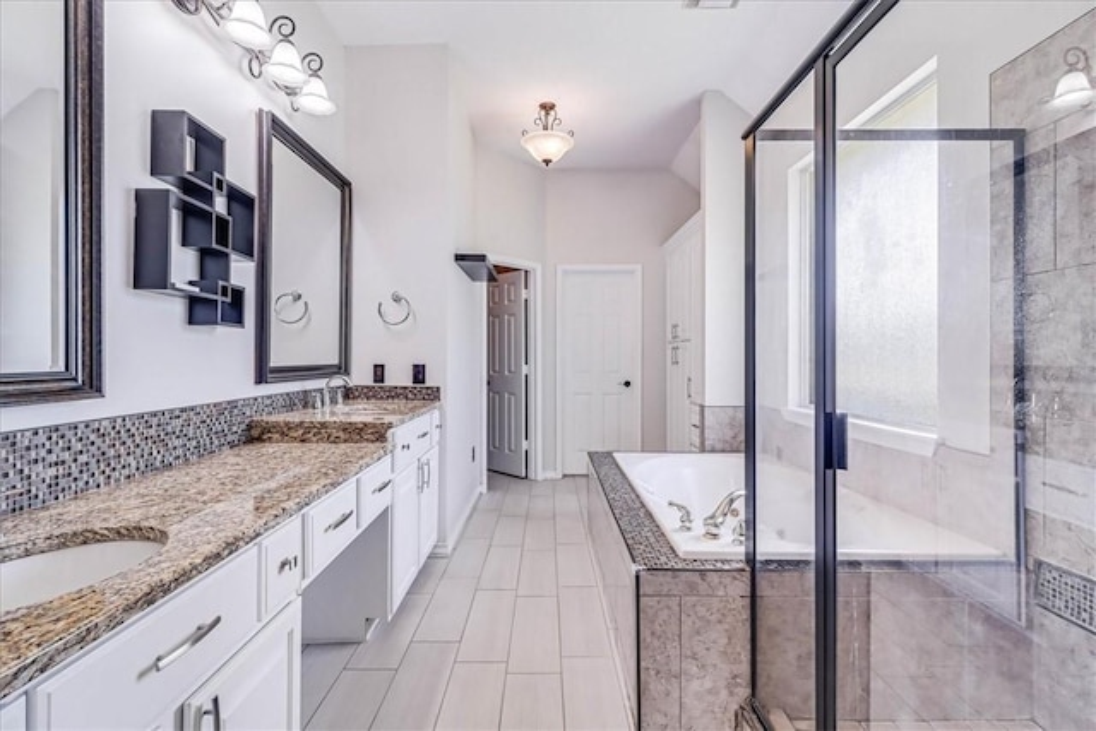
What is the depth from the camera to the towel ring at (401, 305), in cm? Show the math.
Edge pixels: (380, 320), (409, 300)
Actual size parallel to the image plane: about 19.8 cm
Size in the image = sqrt((409 - 380)^2 + (320 - 300)^2) = 35 px
Focal length: about 540 px
Distance = focal length * actual size / size in the image = 540 * 19.8 / 35 = 305.5 cm
